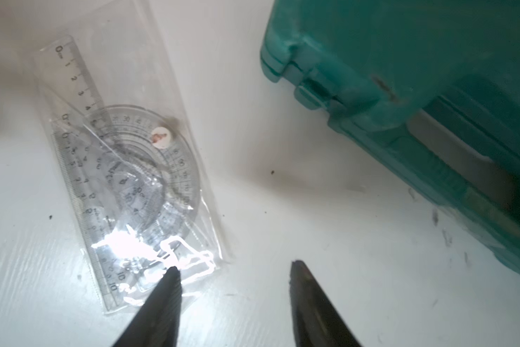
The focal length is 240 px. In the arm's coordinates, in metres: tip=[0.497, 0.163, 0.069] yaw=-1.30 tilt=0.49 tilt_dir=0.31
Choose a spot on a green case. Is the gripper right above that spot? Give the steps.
Green case: at (406, 27)
Spot straight below the gripper: (233, 232)
Error right in the picture: about 0.068 m
Error up in the picture: about 0.094 m
Picture right, in the arm's axes = (cos(yaw), sin(yaw)) = (cos(-1.30), sin(-1.30)) = (0.267, -0.964)
Picture up, in the arm's axes = (-sin(yaw), cos(yaw)) = (0.964, 0.267)
Move = error right * picture right + error up * picture up = 0.068 * (0.267, -0.964) + 0.094 * (0.964, 0.267) = (0.109, -0.040) m
New position = tip + move = (0.497, 0.163) + (0.109, -0.040) = (0.606, 0.123) m
Distance to move = sqrt(0.109^2 + (-0.040)^2) = 0.116 m
Lined up (within 0.02 m)? 0.116 >= 0.02, so no
